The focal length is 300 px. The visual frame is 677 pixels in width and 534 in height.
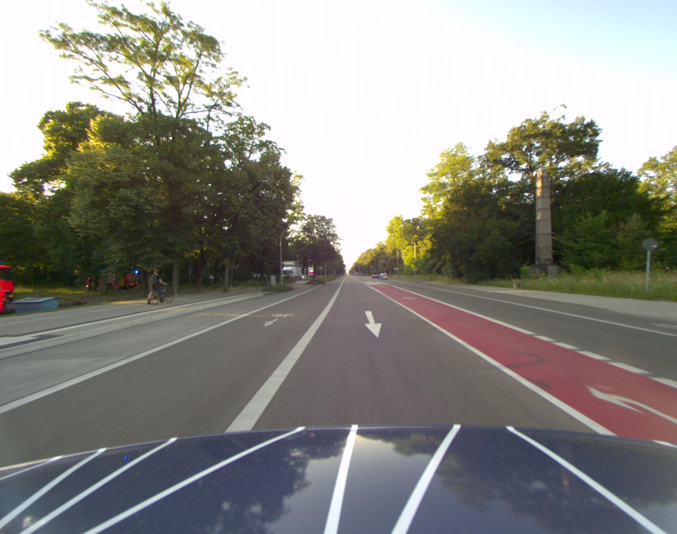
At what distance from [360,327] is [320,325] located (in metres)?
1.47

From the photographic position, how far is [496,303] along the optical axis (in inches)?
609

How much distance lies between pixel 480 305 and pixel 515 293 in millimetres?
9024

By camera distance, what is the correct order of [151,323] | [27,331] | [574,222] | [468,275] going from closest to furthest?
1. [27,331]
2. [151,323]
3. [574,222]
4. [468,275]

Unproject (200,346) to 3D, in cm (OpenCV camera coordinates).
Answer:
(-337, 198, 763)

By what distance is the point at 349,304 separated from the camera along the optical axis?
1574cm

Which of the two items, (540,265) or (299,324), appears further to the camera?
(540,265)

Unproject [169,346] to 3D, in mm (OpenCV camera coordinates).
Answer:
(-4263, 2024, 7889)

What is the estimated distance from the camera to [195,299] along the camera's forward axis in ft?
65.4

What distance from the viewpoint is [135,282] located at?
151ft

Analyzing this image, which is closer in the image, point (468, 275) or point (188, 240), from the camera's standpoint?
point (188, 240)

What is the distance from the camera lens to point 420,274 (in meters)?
70.8

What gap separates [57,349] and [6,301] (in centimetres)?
918

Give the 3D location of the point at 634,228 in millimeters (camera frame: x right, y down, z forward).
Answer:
(24958, -3242, 24069)

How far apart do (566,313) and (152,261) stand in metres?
24.6

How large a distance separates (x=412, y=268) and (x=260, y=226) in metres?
57.6

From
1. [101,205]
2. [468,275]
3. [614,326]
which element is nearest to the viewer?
[614,326]

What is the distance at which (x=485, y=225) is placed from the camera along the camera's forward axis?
3140 cm

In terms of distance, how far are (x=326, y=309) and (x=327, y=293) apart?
1169 cm

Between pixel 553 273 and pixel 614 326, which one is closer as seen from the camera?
pixel 614 326

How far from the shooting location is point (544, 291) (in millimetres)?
21506

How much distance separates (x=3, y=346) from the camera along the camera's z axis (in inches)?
310

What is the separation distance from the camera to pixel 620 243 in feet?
81.6
